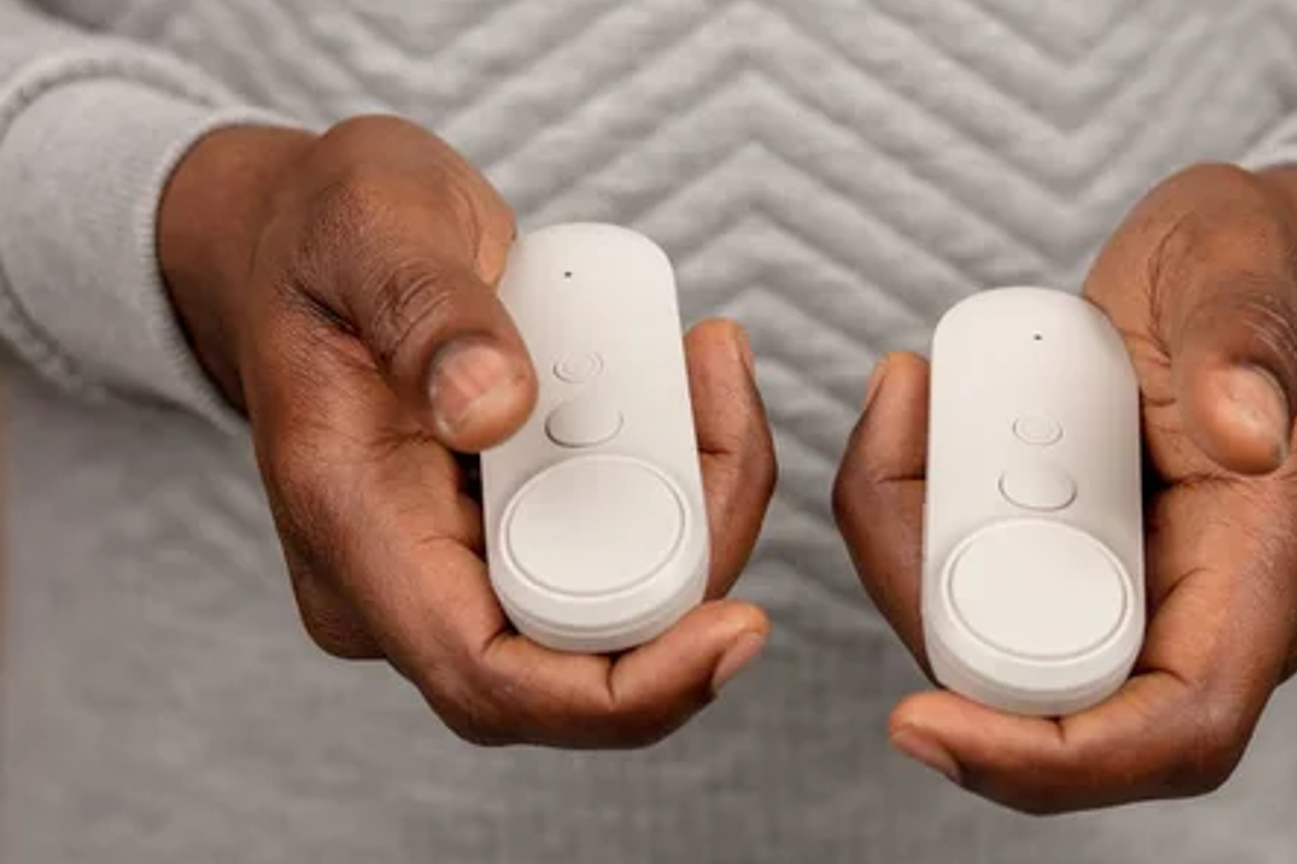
| pixel <563, 308> z-depth | 74 centimetres |
| the rounded white remote at <598, 449> distance from viewpoint | 71 centimetres |
| the rounded white remote at <598, 449> ↔ pixel <759, 10> distance | 15 centimetres |
| pixel <759, 10> z-depth | 79 centimetres |
| pixel <180, 77> depth from viewpoint | 82 centimetres |
| spatial distance pixel <759, 294> to pixel <563, 308> | 8 centimetres |
| lens-to-pixel <759, 294> distance | 81 centimetres |
